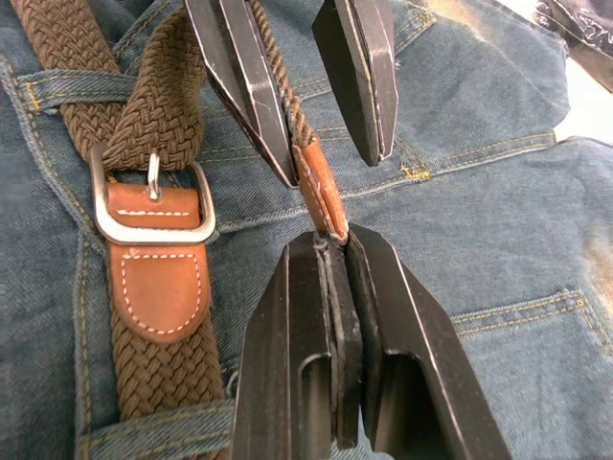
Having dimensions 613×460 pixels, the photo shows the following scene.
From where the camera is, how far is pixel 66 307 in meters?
0.115

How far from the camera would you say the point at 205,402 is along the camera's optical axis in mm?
113

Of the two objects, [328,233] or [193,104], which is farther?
[193,104]

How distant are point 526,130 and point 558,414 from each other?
7.04 inches

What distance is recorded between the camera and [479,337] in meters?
0.182

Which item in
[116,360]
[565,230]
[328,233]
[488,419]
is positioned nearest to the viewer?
[488,419]

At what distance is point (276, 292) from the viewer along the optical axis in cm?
6.8

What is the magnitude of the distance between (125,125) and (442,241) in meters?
0.161

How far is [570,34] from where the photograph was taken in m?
0.403

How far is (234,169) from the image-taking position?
16.3 centimetres

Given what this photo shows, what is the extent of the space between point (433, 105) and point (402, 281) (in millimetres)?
212

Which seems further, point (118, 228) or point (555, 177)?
point (555, 177)

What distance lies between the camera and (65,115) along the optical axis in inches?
5.27

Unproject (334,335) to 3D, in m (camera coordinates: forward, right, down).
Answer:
(0.061, 0.005, 0.017)

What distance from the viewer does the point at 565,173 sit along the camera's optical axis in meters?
0.263

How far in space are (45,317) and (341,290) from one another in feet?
0.316

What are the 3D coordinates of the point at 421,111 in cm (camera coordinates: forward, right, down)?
(24.6, 7.6, -7.7)
